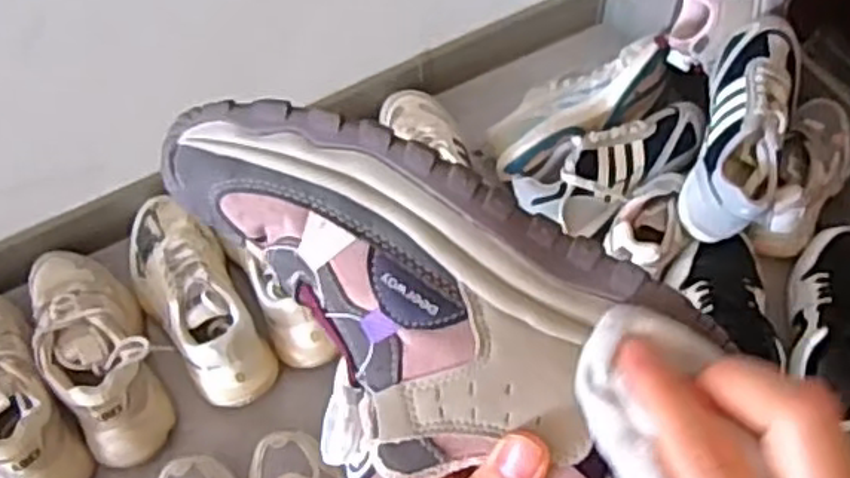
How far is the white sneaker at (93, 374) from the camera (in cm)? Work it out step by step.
Opposite edges: (60, 252), (132, 469)
Physical size parallel to the image plane ~ 23.4 cm
Size in pixels = sqrt((132 - 60)**2 + (469 - 252)**2) = 229 px
Focal length ~ 860 px
Depth = focal length * physical size / size in pixels = 860 * 23.4 / 229 = 87.9 cm
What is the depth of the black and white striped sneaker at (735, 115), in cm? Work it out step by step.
Opposite edges: (770, 15), (717, 241)
Physical size parallel to the image plane ~ 23.9 cm
Size in pixels = sqrt((770 - 717)**2 + (241 - 15)**2) = 232 px
Depth = focal length * physical size / size in pixels = 860 * 23.9 / 232 = 88.6 cm
